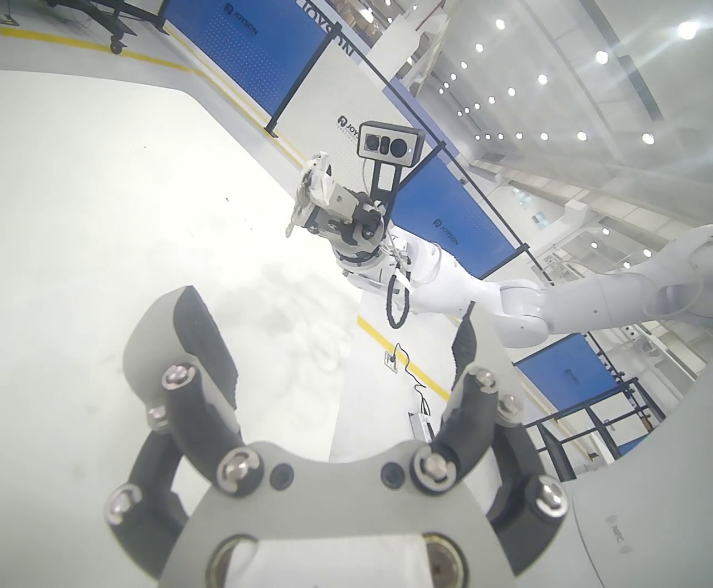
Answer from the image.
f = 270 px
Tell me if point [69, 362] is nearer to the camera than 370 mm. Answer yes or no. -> Yes.
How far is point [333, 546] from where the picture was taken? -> About 51 mm.
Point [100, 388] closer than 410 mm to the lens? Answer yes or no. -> Yes.
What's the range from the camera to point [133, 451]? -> About 182 mm.
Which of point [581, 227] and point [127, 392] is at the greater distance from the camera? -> Point [581, 227].
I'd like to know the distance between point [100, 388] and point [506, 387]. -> About 262 mm.
